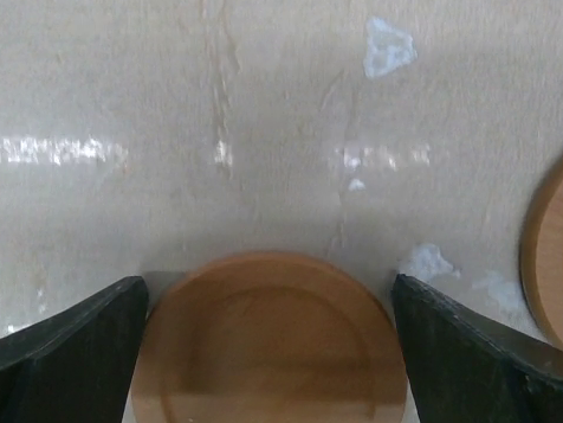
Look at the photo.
Input: Range to the tan coaster at pixel (269, 385) in centimetres?
Output: 14.9
Input: Range to the spot at pixel (380, 402) in centimetres?
Output: 14.8
Input: Range to the spot at pixel (50, 226) in centimetres?
Output: 14.8
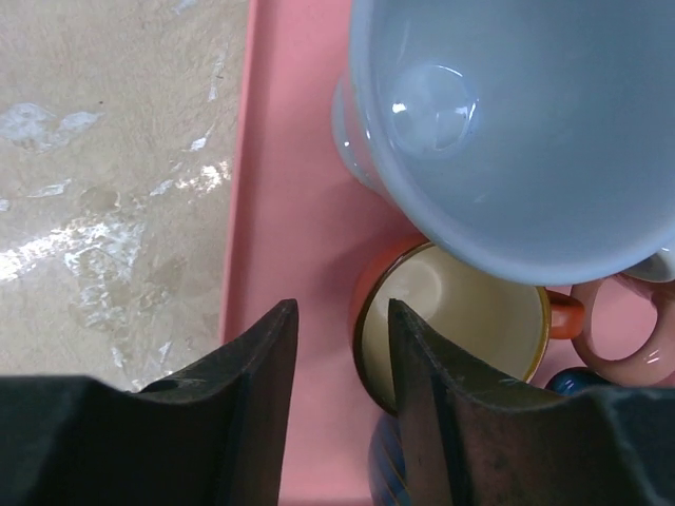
Input: Range to the pale cup at pixel (517, 116) in centimetres?
Output: 13.2
Input: Range to the orange-tan cup at pixel (464, 316) in centimetres?
Output: 16.4
Input: Range to the spot at pixel (224, 31) in centimetres?
Output: 15.2
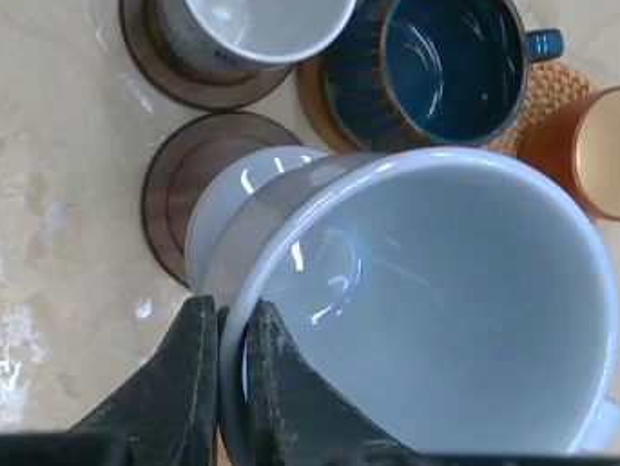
Input: Range to the pale ceramic teacup at pixel (426, 307) in centimetres?
Output: 18.9
Input: Range to the spot at pixel (13, 191) in centimetres?
Output: 30.5
Input: Range to the spot at pixel (6, 300) in centimetres?
Output: 30.7
